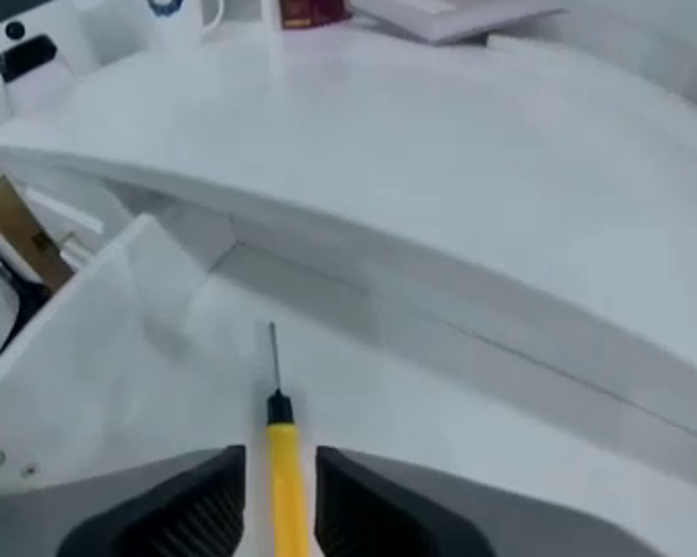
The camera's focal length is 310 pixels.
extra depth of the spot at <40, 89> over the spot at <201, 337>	10.8 in
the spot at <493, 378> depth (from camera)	8.1 in
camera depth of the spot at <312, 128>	5.9 in
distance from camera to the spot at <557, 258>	3.9 in
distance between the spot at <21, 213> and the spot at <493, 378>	29.9 in
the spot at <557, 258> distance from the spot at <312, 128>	4.8 in
